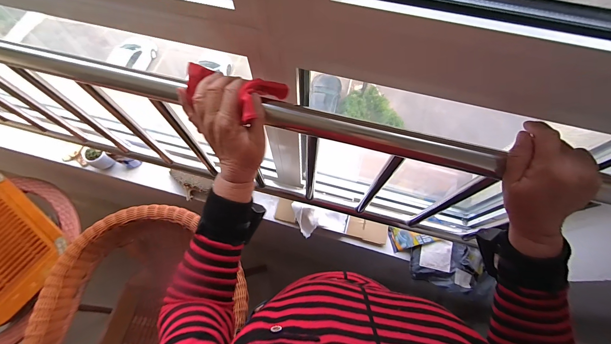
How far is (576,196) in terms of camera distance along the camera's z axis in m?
0.304

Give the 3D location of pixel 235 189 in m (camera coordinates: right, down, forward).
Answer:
(-0.098, 0.024, 0.382)

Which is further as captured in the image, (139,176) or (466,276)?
(139,176)

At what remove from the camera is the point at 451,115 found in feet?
1.788

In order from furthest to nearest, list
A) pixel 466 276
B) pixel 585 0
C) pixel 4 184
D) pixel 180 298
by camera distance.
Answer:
1. pixel 4 184
2. pixel 466 276
3. pixel 180 298
4. pixel 585 0

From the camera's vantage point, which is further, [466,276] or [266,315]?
[466,276]

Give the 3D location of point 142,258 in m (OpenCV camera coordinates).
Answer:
(-0.579, 0.307, 0.980)

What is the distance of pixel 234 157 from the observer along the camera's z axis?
0.365m

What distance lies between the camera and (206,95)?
1.173 feet

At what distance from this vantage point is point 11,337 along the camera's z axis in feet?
2.822

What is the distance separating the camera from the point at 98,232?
0.815m

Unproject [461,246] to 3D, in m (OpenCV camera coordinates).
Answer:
(0.419, 0.201, 0.739)

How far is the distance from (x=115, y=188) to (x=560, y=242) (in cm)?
227.1

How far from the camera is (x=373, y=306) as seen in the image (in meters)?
0.335

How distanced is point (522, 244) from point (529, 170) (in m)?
0.099

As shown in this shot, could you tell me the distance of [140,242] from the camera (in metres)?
0.931

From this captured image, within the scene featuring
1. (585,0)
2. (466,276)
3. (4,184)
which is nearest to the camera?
(585,0)

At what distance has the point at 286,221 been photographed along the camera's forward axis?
2.814 ft

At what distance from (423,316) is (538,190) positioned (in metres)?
0.195

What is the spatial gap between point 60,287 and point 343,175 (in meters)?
0.907

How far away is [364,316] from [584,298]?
66.5cm

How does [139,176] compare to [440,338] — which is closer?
[440,338]

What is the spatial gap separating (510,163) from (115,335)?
4.431 feet
